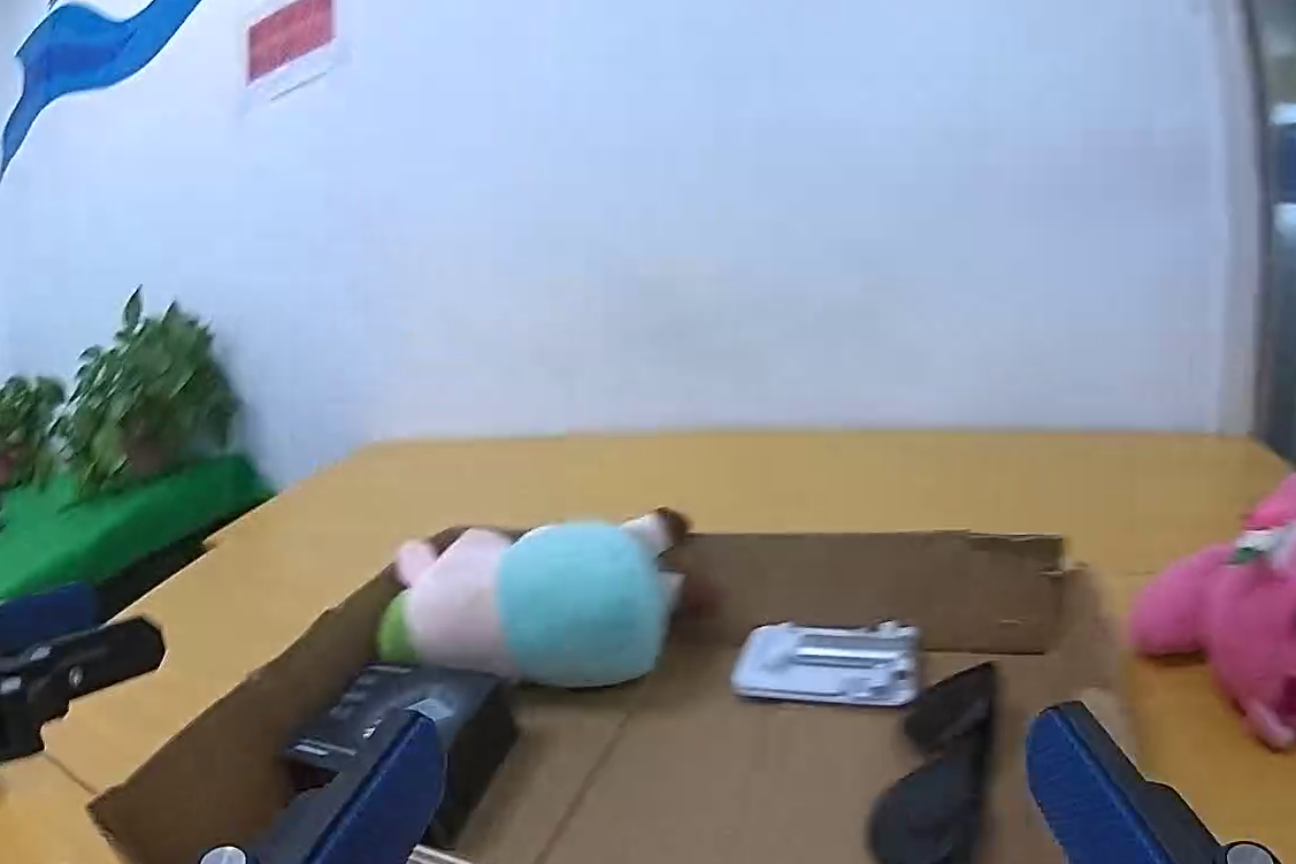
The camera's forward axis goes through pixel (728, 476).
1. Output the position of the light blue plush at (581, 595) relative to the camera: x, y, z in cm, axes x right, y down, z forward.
(-8.5, 5.2, 39.2)
